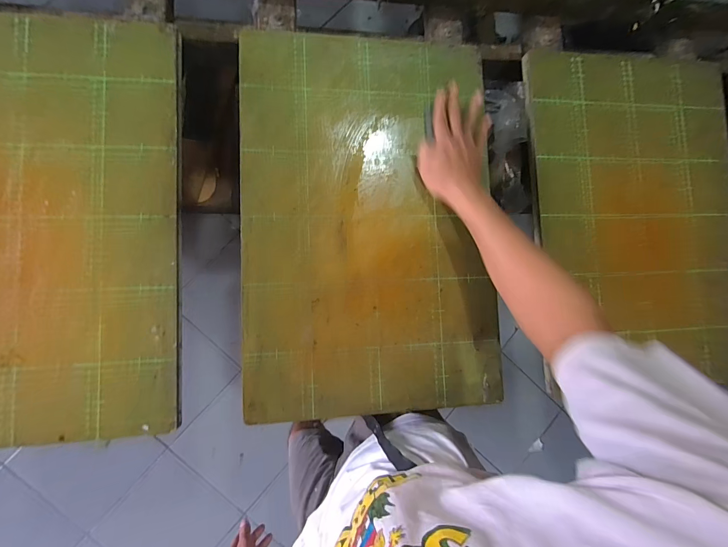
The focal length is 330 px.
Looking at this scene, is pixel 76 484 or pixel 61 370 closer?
pixel 61 370

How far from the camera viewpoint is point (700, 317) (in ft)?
1.785

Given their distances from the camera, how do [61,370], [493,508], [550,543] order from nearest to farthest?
[550,543] → [493,508] → [61,370]

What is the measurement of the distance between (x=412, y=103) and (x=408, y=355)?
0.406 m

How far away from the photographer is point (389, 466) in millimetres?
496

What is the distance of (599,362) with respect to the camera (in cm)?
30.0

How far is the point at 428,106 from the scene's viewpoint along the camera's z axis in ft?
1.754

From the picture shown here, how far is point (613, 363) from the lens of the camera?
30.0cm

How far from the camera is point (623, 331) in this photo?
62.6 cm

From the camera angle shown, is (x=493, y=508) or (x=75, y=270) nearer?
(x=493, y=508)

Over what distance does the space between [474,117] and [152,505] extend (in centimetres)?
168.4

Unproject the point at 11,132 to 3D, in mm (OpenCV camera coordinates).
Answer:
(-488, -195, 451)

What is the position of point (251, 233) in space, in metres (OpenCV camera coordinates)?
(-0.168, -0.059, 0.484)

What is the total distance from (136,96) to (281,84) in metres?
0.208

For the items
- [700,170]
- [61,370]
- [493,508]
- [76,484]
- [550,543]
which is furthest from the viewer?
[76,484]

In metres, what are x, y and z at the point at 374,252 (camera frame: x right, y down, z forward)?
(0.017, -0.032, 0.507)

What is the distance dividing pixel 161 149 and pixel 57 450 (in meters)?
1.435

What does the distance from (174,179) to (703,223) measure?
886mm

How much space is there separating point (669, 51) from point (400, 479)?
907 millimetres

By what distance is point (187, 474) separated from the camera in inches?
50.59

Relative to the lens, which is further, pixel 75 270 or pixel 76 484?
pixel 76 484

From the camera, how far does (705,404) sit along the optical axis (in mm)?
239

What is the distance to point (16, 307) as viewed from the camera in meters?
0.433
